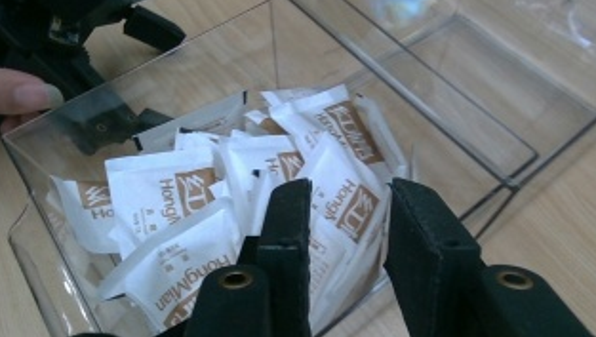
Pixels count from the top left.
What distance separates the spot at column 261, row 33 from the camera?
27.4 centimetres or so.
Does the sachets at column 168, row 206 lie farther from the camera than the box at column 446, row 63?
no
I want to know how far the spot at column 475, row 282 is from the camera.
Around 7.1 centimetres.
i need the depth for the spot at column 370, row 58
Somewhere near 17.7 centimetres.
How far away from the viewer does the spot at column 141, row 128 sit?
I'd say 23.4 centimetres.
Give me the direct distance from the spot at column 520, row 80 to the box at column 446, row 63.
Approximately 5.8 centimetres.
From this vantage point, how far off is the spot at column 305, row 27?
21.9 centimetres, roughly.
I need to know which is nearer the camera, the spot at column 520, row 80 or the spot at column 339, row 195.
The spot at column 339, row 195 is closer.
